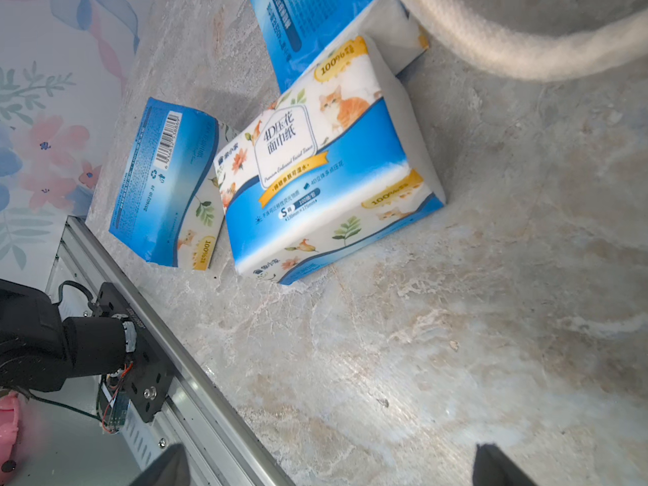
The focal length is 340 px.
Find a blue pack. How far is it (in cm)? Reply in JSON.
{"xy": [166, 218], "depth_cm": 30.0}
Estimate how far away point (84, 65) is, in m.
0.527
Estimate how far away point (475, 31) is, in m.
0.128
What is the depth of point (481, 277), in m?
0.208
